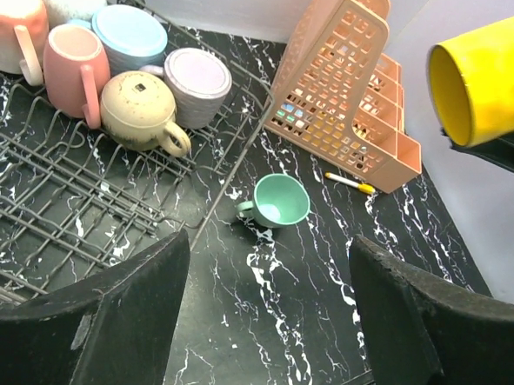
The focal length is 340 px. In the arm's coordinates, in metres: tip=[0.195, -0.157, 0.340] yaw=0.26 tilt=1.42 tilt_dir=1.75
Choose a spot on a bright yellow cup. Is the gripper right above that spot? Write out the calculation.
Bright yellow cup: pixel (493, 73)
Spot straight below the gripper: (146, 339)
Offset right in the image ≈ 0.151 m
Offset up in the image ≈ 0.138 m
Image right, in the arm's axes = (cos(yaw), sin(yaw)) = (cos(0.26), sin(0.26)) = (0.966, 0.257)
Image up, in the arm's axes = (-sin(yaw), cos(yaw)) = (-0.257, 0.966)
Move = offset right × image right + offset up × image up = 0.151 × (0.966, 0.257) + 0.138 × (-0.257, 0.966) = (0.110, 0.172) m
Goal = tip + move = (0.195, -0.157) + (0.110, 0.172) = (0.305, 0.015) m
Length of the move = √(0.110² + 0.172²) = 0.204 m
Lined up (within 0.02 m)? 0.204 ≥ 0.02, so no
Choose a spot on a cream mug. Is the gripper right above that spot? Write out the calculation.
Cream mug: pixel (137, 104)
Spot straight below the gripper: (146, 339)
Offset right in the image ≈ -0.074 m
Offset up in the image ≈ 0.262 m
Image right, in the arm's axes = (cos(yaw), sin(yaw)) = (cos(0.26), sin(0.26)) = (0.966, 0.257)
Image up, in the arm's axes = (-sin(yaw), cos(yaw)) = (-0.257, 0.966)
Move = offset right × image right + offset up × image up = -0.074 × (0.966, 0.257) + 0.262 × (-0.257, 0.966) = (-0.139, 0.234) m
Goal = tip + move = (0.195, -0.157) + (-0.139, 0.234) = (0.056, 0.077) m
Length of the move = √((-0.139)² + 0.234²) = 0.272 m
Lined up (within 0.02 m)? 0.272 ≥ 0.02, so no
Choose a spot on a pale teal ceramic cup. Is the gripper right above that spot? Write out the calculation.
Pale teal ceramic cup: pixel (281, 203)
Spot straight below the gripper: (146, 339)
Offset right in the image ≈ 0.173 m
Offset up in the image ≈ 0.220 m
Image right, in the arm's axes = (cos(yaw), sin(yaw)) = (cos(0.26), sin(0.26)) = (0.966, 0.257)
Image up, in the arm's axes = (-sin(yaw), cos(yaw)) = (-0.257, 0.966)
Move = offset right × image right + offset up × image up = 0.173 × (0.966, 0.257) + 0.220 × (-0.257, 0.966) = (0.111, 0.257) m
Goal = tip + move = (0.195, -0.157) + (0.111, 0.257) = (0.306, 0.100) m
Length of the move = √(0.111² + 0.257²) = 0.280 m
Lined up (within 0.02 m)? 0.280 ≥ 0.02, so no
